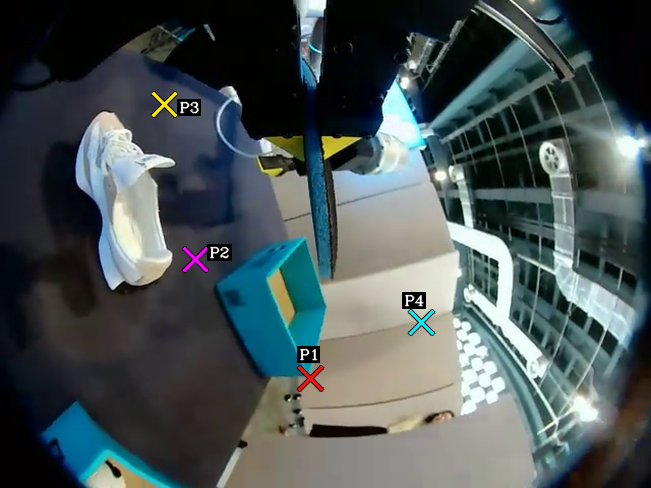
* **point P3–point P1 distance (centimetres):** 253.7
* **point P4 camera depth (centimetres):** 186.7
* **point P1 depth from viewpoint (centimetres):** 200.9
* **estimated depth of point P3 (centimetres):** 36.0
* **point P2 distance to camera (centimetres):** 41.7
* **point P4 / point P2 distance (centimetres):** 216.6
